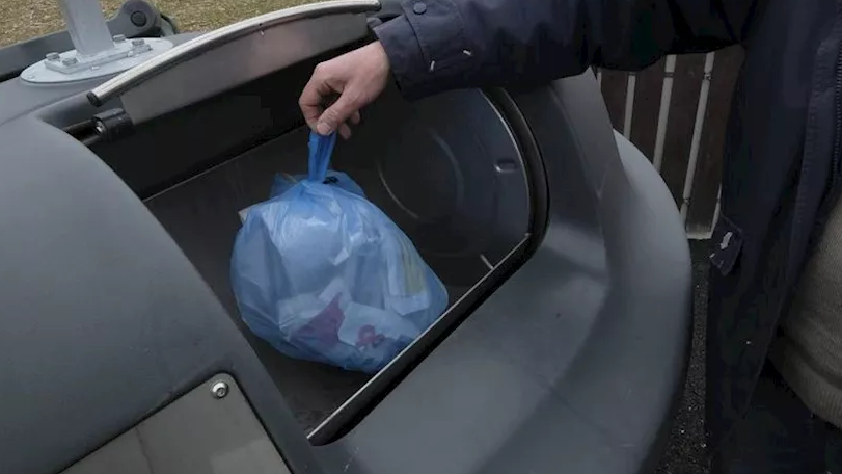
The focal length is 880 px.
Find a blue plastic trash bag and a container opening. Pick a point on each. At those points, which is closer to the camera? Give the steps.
Blue plastic trash bag: pixel (330, 272), depth ≈ 111.1 cm
Container opening: pixel (392, 167), depth ≈ 144.5 cm
Compare the depths: 111.1 < 144.5
Closer to the camera: blue plastic trash bag
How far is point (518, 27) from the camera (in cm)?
102.5
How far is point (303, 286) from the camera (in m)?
1.114
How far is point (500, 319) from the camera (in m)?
1.042
